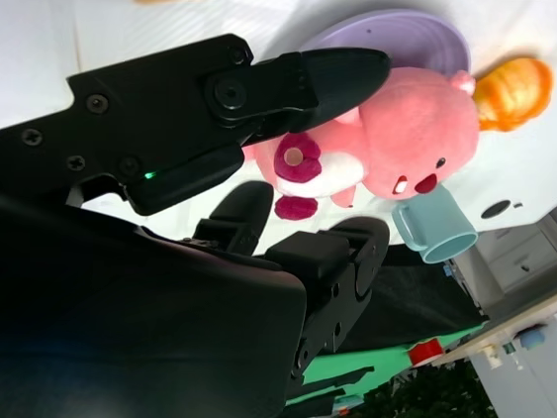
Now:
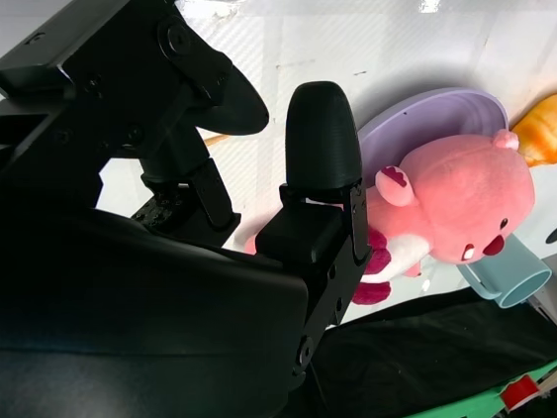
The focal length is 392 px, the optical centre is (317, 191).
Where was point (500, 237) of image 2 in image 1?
[434, 176]
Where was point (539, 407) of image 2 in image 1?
[442, 375]
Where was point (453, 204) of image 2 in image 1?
[395, 131]
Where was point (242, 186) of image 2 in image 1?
hidden
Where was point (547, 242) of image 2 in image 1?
[482, 216]
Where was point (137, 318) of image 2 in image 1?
on the gripper
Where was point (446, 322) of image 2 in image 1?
[374, 279]
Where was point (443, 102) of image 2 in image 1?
[410, 29]
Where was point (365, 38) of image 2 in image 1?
out of view
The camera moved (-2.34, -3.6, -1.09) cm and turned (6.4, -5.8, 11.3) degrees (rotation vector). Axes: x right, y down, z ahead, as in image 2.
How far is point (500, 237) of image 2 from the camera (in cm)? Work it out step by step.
Match in image 1: (434, 176)
Lens distortion: small
Without the rotation = (434, 176) rotated by (-6.4, 5.8, -11.3) degrees = (477, 192)
Parallax in y = 192 - 237 = -45 px
Pixels from centre = 192 - 191 = 1 px
Depth = (focal length × move down - pixels from centre × move ahead) / parallax = (392 × (-3.6) - 1 × (-1.09)) / (-45) = (-1411.2 - (-1.09)) / (-45) = -1410.11 / (-45) = 31.3 cm
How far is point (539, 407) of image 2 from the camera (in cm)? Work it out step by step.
Match in image 1: (442, 375)
Lens distortion: small
Without the rotation = (442, 375) rotated by (-6.4, 5.8, -11.3) degrees = (539, 405)
Parallax in y = 405 - 407 = -2 px, too small to triangulate
Depth ≈ 420.8 cm
